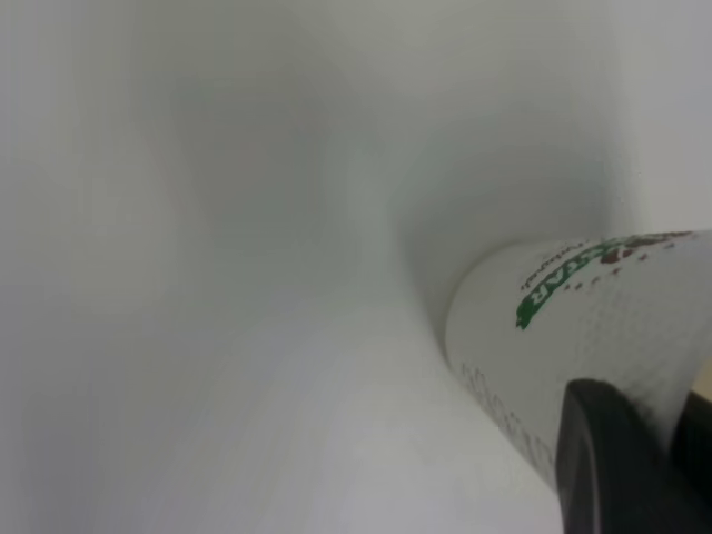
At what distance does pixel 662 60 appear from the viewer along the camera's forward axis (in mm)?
241

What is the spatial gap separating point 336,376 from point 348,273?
0.04 meters

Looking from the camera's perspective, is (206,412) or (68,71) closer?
(68,71)

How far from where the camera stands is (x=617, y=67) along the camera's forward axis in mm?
238

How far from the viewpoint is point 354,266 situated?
0.766ft

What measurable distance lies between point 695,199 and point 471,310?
107 mm

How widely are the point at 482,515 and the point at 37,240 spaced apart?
18.2 cm

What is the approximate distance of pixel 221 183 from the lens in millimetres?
221

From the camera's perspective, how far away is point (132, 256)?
0.721 ft

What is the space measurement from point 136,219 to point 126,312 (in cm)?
3.0

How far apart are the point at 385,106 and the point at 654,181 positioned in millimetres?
102

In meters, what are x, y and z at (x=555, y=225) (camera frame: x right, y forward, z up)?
(0.068, 0.243, 0.018)

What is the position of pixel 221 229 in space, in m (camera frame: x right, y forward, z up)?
(-0.046, 0.223, 0.015)

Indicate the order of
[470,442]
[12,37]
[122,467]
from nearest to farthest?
[12,37], [122,467], [470,442]

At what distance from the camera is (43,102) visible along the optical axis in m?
0.21

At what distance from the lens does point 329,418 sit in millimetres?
241

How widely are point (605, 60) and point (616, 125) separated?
22mm

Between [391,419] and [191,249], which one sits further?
[391,419]

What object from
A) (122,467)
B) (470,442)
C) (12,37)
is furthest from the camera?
(470,442)

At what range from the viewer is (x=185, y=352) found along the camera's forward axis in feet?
0.75

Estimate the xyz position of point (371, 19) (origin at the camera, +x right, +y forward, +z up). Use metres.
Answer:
(0.002, 0.220, 0.082)

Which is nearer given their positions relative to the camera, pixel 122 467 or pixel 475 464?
pixel 122 467

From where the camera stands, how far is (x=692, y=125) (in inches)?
9.71
